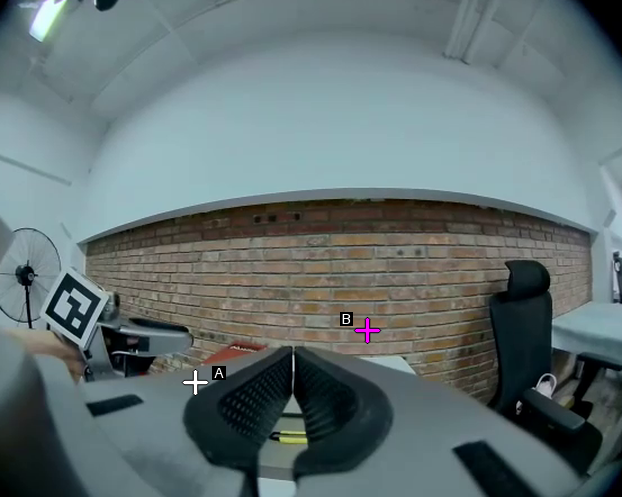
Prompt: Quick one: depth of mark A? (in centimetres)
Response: 3.8

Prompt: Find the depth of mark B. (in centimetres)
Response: 63.7

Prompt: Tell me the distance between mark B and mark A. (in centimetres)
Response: 71.6

